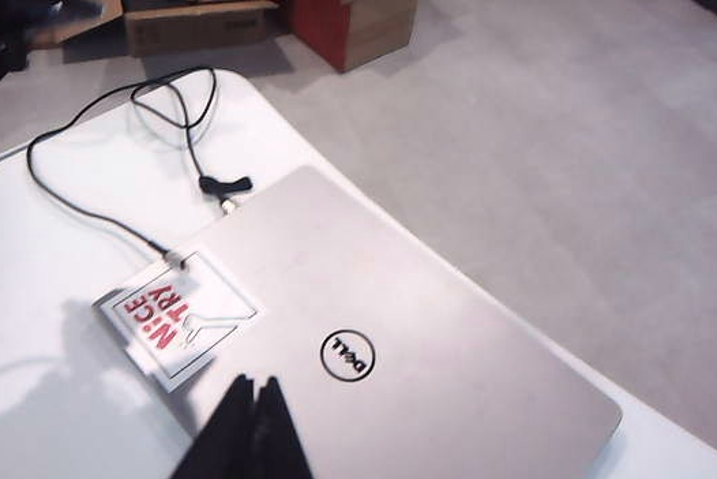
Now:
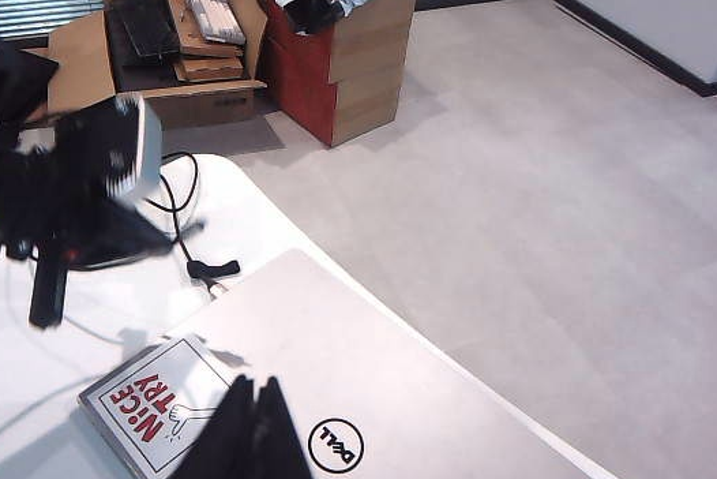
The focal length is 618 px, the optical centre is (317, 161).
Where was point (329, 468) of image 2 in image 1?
[340, 377]
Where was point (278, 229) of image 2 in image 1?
[291, 147]
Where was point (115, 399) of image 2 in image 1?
[128, 308]
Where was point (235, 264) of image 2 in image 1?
[246, 180]
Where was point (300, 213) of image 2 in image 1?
[311, 138]
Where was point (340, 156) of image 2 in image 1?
[352, 81]
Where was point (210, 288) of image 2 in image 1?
[222, 203]
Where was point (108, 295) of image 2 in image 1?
[120, 208]
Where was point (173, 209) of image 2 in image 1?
[187, 125]
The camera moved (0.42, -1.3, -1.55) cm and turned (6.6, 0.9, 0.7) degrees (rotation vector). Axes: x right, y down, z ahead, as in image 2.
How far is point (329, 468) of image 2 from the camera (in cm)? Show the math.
In image 1: (340, 377)
Lens distortion: small
Without the rotation = (340, 377) rotated by (-6.6, -0.9, -0.7) degrees = (334, 460)
Shift in y = 460 - 468 = -8 px, too small to triangulate
Depth by eye ≈ 43.3 cm
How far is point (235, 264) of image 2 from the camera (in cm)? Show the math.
In image 1: (246, 180)
Lens distortion: small
Without the rotation = (246, 180) rotated by (-6.6, -0.9, -0.7) degrees = (236, 253)
Shift in y = 253 - 264 = -11 px
Pixels from centre = 253 - 161 = 92 px
Depth = (focal length · move down - pixels from centre · move ahead) / shift = (618 · (-1.3) - 92 · (-1.55)) / (-11) = (-803.4 - (-142.6)) / (-11) = -660.8 / (-11) = 60.1 cm
